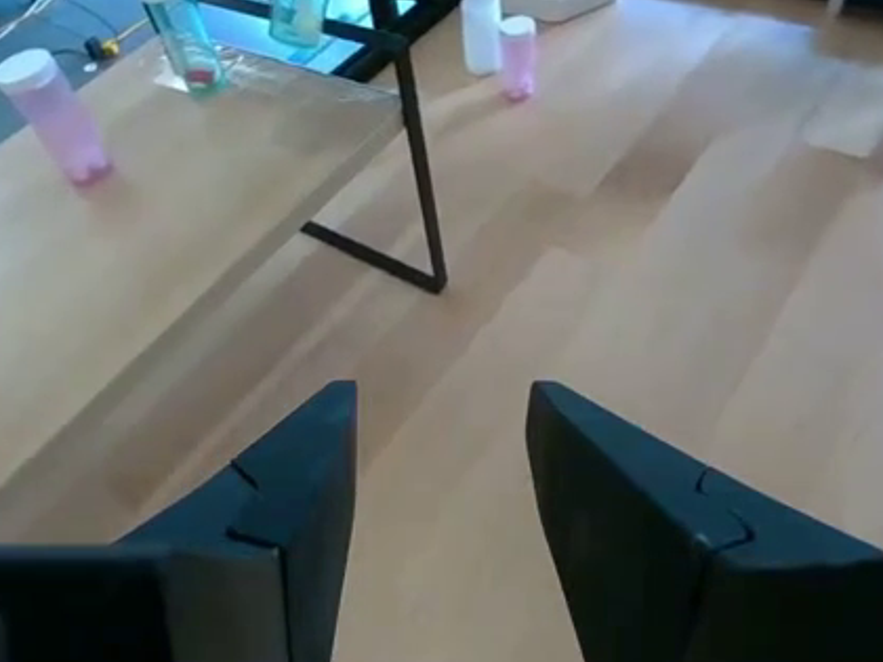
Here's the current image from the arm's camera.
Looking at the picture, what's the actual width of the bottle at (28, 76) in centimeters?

About 2.6 centimeters.

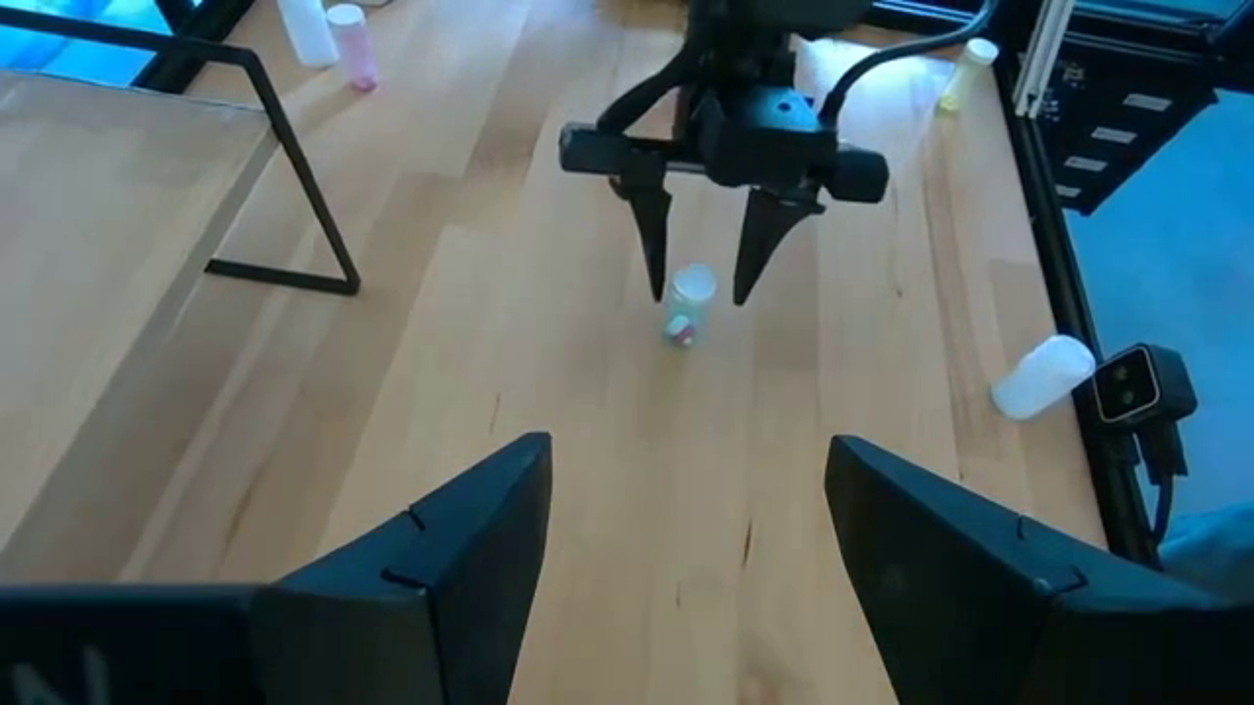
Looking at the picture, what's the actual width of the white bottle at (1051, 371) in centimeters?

About 3.3 centimeters.

